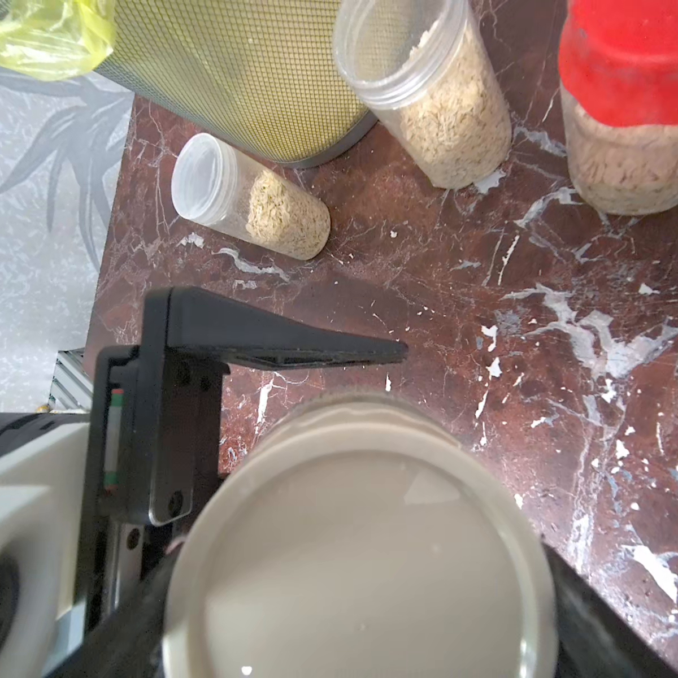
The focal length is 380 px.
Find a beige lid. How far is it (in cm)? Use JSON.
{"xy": [361, 559], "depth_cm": 7.9}
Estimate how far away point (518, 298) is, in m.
0.26
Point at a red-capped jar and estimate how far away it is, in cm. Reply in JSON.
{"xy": [670, 69], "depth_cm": 11.5}
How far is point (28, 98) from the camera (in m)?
0.53
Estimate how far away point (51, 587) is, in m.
0.08
